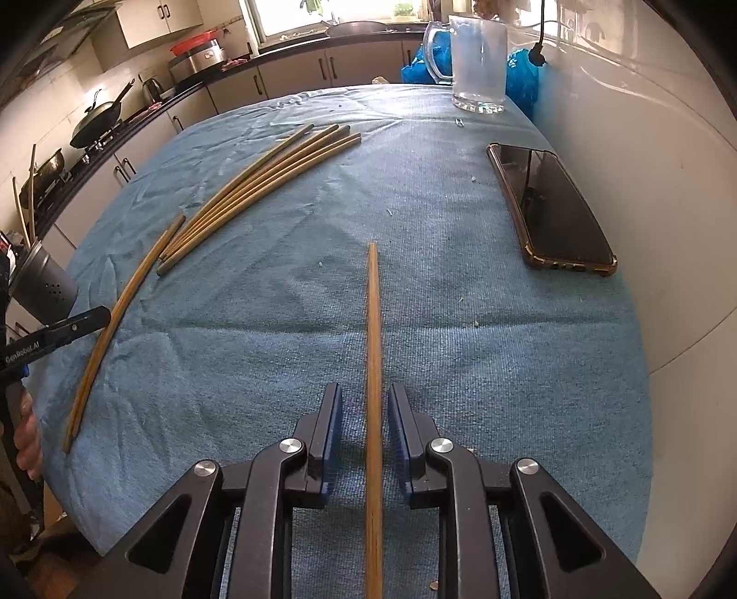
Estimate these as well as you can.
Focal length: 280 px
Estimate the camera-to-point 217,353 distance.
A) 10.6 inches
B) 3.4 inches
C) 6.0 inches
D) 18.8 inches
C
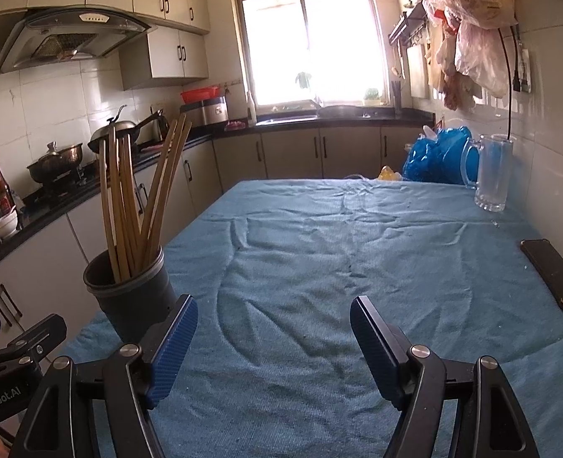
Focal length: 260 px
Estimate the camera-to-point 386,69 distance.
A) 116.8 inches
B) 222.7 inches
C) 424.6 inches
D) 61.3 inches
D
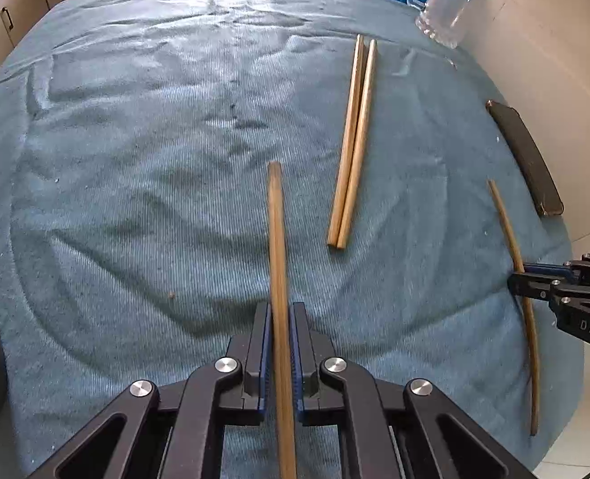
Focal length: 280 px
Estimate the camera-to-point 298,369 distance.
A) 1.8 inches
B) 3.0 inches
B
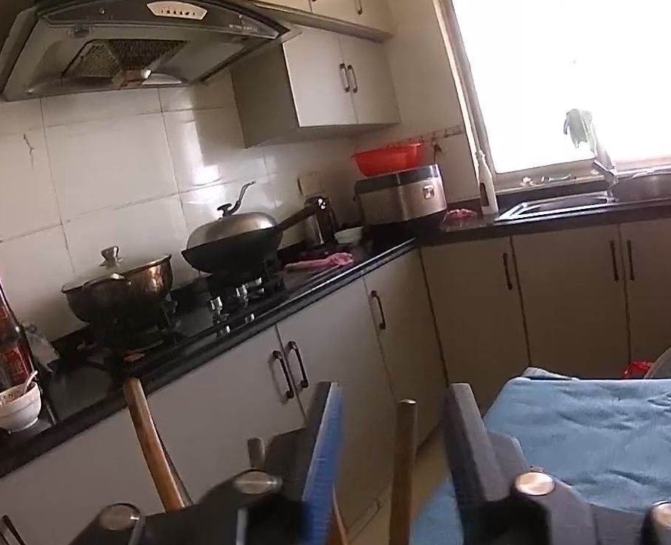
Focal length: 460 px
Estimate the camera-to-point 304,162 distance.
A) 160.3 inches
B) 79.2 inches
B
